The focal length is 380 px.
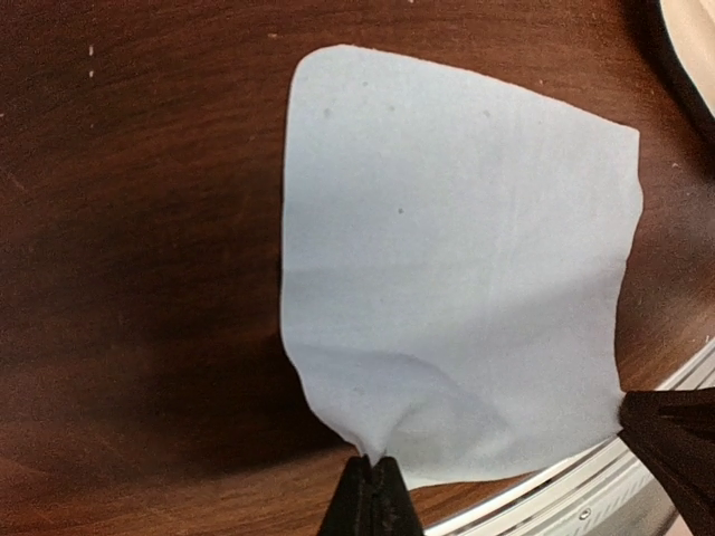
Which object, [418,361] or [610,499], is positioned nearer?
[418,361]

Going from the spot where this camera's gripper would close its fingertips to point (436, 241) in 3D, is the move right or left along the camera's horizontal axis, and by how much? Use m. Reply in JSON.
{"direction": "right", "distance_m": 0.018}

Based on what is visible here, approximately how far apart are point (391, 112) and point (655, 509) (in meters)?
0.487

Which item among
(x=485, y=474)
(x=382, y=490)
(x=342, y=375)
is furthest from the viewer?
(x=485, y=474)

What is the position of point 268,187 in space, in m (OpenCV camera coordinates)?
(-0.023, -0.021, 0.083)

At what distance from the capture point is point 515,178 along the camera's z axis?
103mm

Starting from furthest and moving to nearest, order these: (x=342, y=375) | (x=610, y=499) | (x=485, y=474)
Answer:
(x=610, y=499), (x=485, y=474), (x=342, y=375)

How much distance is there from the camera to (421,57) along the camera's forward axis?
0.084 meters

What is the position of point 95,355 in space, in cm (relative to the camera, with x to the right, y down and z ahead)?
(-7.2, 2.0, 8.0)

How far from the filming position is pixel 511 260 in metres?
0.110

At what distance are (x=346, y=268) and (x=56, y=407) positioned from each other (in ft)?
0.312

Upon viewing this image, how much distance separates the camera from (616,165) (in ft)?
0.379

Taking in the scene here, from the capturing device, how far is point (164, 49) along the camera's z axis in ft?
0.216

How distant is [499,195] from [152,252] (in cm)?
9.4

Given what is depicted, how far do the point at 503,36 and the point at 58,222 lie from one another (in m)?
0.129

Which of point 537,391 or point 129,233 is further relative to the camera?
point 537,391

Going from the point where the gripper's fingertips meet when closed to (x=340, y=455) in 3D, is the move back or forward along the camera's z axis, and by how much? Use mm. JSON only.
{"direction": "forward", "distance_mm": 20}

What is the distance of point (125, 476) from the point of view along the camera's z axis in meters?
0.092

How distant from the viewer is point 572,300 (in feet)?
0.411

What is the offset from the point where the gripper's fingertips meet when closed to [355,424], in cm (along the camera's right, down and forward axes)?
(-0.4, -1.0, 1.2)

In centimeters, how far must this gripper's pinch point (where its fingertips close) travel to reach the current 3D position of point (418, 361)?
3.6

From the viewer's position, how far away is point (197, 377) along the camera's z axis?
9.1 cm

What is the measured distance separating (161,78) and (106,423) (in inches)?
3.68

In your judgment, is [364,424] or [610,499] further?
[610,499]

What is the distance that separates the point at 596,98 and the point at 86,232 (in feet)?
0.523

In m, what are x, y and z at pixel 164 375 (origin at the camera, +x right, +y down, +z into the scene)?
(-0.054, 0.026, 0.088)

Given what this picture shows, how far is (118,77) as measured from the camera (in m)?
0.064
